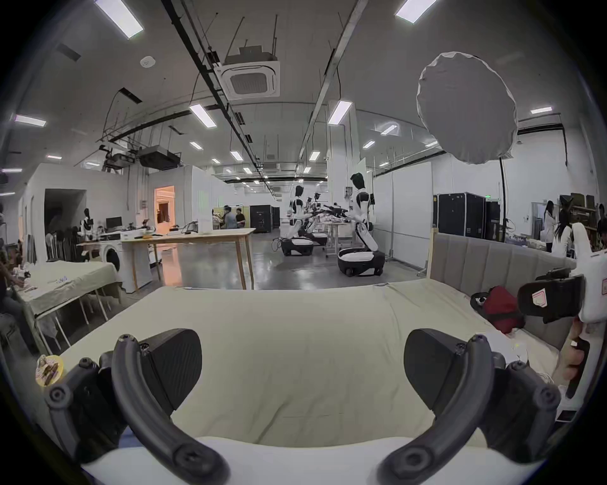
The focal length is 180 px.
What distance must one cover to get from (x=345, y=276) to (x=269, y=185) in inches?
272.50

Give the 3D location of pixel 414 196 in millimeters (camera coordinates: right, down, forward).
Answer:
(1884, -792, 2611)

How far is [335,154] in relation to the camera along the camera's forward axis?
5.68 meters

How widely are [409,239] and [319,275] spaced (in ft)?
5.68

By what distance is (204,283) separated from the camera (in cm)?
238.1

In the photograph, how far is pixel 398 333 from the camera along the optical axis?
1.962 ft

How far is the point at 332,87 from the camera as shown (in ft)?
14.05

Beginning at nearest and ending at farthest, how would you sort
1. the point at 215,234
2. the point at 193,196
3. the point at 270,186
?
the point at 215,234 < the point at 193,196 < the point at 270,186

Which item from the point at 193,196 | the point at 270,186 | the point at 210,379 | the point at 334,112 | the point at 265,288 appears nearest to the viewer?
the point at 210,379

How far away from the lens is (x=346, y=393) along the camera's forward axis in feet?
1.18

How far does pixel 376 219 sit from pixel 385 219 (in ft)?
1.33

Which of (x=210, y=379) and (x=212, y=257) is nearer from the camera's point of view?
(x=210, y=379)

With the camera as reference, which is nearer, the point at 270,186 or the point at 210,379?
the point at 210,379

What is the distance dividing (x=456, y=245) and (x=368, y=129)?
7.78 m

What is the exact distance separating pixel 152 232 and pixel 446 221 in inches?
227.79

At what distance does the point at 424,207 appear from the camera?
2.42 metres

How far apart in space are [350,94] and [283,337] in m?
6.92

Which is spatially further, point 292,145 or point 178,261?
point 292,145

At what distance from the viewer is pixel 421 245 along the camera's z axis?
2.54 m

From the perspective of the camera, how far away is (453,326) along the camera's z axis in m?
0.55

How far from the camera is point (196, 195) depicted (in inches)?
243.71

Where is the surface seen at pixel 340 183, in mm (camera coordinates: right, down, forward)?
(1263, -2017, 5813)

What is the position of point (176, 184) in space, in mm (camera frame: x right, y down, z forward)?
(-5036, -2309, 5709)
